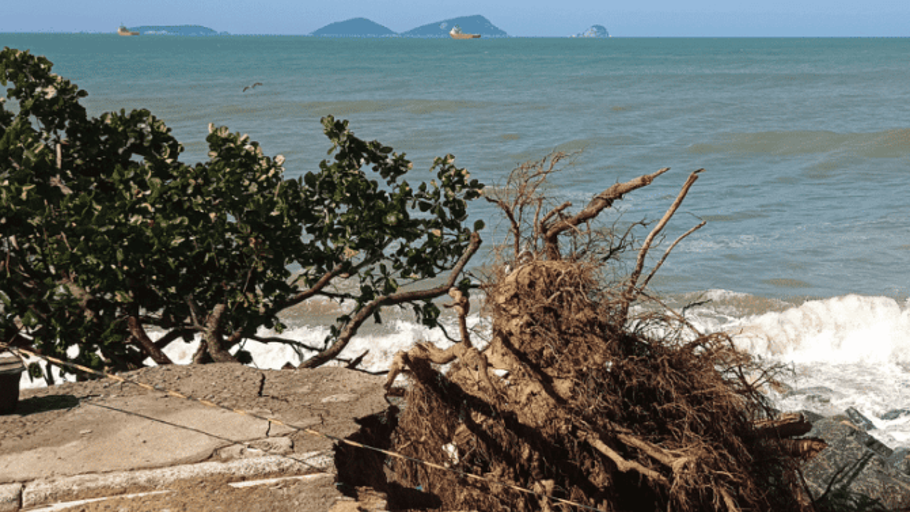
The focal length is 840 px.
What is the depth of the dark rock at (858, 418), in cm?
834.4
